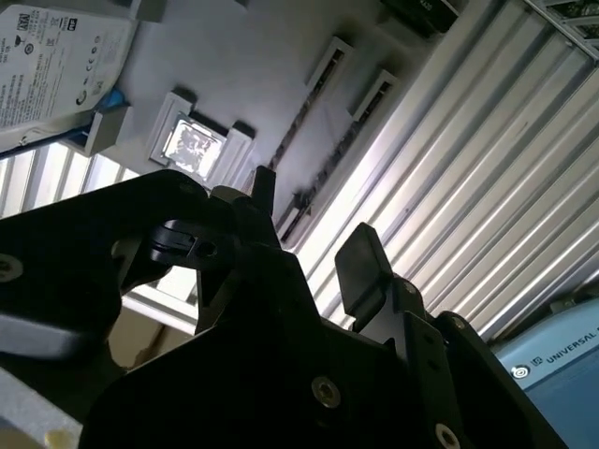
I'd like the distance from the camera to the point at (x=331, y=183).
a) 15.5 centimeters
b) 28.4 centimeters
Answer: b
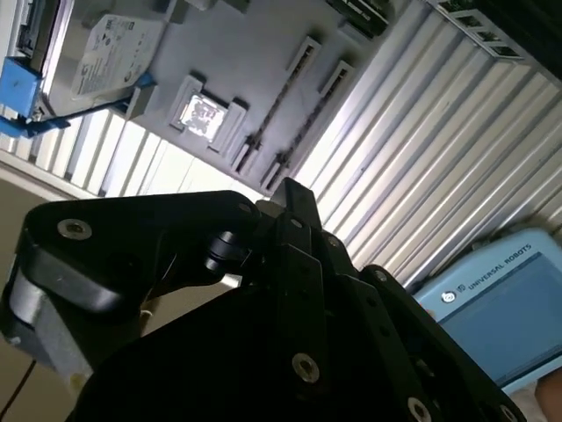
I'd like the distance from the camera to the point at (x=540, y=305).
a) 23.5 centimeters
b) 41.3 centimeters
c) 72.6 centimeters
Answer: b
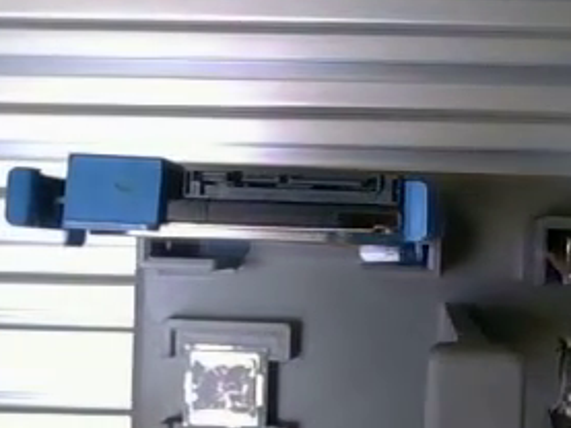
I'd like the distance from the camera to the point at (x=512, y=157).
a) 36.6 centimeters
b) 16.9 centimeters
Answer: a
